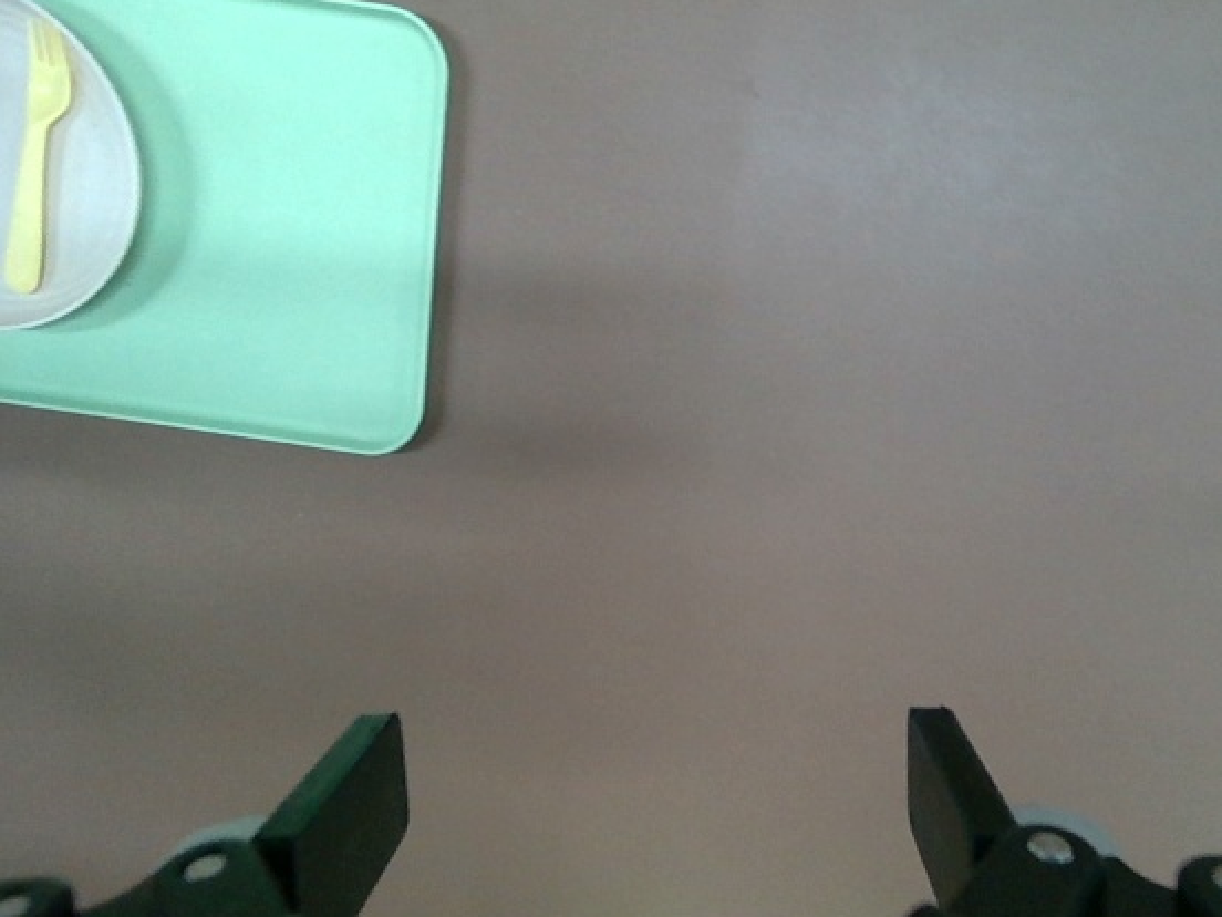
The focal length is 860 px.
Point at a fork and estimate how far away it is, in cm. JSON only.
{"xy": [52, 76], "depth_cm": 48.5}
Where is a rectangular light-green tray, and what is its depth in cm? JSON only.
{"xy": [262, 313], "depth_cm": 52.7}
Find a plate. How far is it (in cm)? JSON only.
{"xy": [96, 176], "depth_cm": 50.5}
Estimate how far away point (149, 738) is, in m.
0.602
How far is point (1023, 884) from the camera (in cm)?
9.7
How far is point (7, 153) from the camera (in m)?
0.503
